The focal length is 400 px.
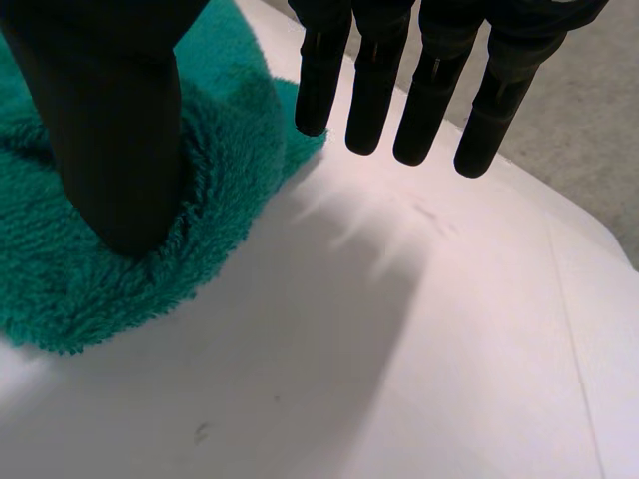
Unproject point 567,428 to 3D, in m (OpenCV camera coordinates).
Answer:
(0.110, 0.084, 0.170)

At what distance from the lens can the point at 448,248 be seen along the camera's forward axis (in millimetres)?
242

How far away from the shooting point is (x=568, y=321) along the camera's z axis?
0.811ft

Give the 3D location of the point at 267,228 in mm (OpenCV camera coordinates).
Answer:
(-21, -4, 172)

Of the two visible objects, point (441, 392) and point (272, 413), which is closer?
point (272, 413)

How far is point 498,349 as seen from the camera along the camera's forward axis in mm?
187

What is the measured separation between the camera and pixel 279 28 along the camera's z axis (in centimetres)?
51.8

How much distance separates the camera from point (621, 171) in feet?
1.76

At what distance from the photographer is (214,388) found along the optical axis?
0.359 feet

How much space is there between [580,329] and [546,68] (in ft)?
1.39

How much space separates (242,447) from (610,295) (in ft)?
1.15

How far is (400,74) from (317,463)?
594mm

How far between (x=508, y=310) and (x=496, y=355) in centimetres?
4.5

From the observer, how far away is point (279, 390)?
0.12m

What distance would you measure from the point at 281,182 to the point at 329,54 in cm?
7.6

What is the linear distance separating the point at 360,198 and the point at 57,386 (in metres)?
0.18

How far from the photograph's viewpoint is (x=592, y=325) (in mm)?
262

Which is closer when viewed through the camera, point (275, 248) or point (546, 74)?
point (275, 248)

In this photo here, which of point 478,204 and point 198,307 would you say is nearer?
point 198,307

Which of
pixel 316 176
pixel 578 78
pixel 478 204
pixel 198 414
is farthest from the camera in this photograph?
pixel 578 78

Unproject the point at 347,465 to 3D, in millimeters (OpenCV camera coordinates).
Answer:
(9, 65, 111)

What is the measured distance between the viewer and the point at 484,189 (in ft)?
1.22

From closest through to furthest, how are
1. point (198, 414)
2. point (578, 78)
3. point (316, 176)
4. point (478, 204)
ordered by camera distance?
point (198, 414) < point (316, 176) < point (478, 204) < point (578, 78)
